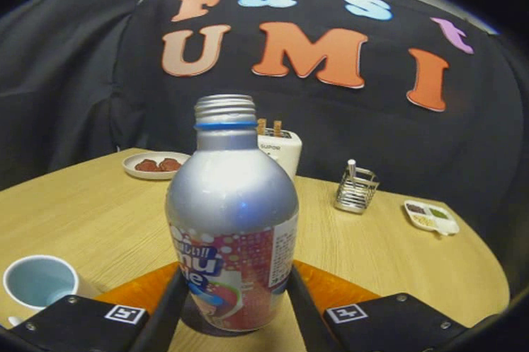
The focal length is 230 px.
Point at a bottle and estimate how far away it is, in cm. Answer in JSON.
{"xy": [233, 195], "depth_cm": 9.5}
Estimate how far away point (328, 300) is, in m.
0.09
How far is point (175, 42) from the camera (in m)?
0.81
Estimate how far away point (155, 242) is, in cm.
32.1
